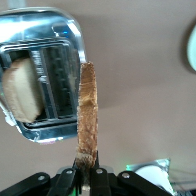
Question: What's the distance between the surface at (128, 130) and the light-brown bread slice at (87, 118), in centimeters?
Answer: About 48.0 cm, straight-line.

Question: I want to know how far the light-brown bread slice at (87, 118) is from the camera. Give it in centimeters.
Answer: Around 12.3 cm.

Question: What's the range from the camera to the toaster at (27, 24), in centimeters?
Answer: 23.0 cm.

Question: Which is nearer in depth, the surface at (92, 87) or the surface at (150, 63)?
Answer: It looks like the surface at (92, 87) is nearer.

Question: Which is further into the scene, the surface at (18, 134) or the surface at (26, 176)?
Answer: the surface at (26, 176)

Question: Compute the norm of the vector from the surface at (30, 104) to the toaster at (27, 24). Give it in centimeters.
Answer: Approximately 12.7 cm.

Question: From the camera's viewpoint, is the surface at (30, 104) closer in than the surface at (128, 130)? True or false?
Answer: true

